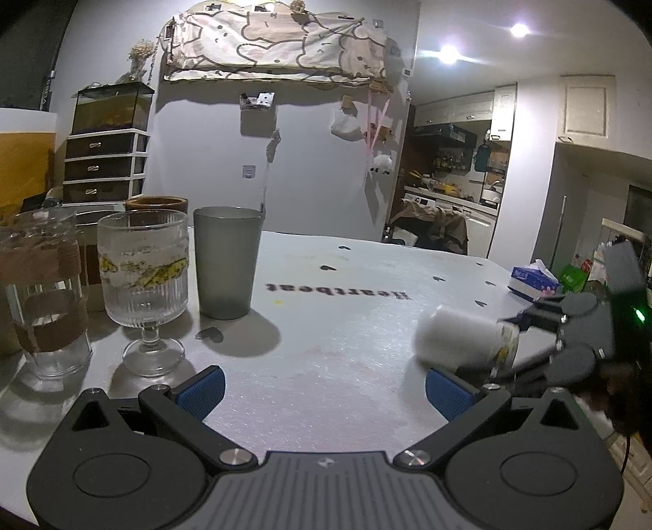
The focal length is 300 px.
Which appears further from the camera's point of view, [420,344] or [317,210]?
[317,210]

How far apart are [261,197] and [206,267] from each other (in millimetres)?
1047

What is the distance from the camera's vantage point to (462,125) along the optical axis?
2.436 m

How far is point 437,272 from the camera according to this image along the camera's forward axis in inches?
24.78

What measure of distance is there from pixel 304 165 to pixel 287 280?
3.092ft

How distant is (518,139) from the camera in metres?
1.619

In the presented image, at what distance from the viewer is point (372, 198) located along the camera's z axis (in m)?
1.339

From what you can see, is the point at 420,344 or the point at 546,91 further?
the point at 546,91

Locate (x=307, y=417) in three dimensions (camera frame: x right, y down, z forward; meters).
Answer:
(-0.013, 0.087, 0.210)

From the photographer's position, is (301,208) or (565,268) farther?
(565,268)

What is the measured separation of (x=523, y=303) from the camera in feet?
1.765

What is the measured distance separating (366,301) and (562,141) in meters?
1.855

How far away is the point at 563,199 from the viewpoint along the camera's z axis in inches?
53.54

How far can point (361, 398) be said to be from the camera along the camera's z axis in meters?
0.237

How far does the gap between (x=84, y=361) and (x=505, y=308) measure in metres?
0.616

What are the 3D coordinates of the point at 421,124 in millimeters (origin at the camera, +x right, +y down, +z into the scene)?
(1108, -1993, 2982)

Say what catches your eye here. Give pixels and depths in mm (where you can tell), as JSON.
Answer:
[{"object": "cup", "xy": [460, 338], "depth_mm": 267}, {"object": "ribbed stemmed glass", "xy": [144, 281]}, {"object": "table", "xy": [334, 367], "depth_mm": 273}, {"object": "grey tumbler", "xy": [227, 261], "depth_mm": 289}, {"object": "blue tissue box", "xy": [531, 281], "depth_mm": 543}]

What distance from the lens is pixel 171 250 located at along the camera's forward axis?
186 mm
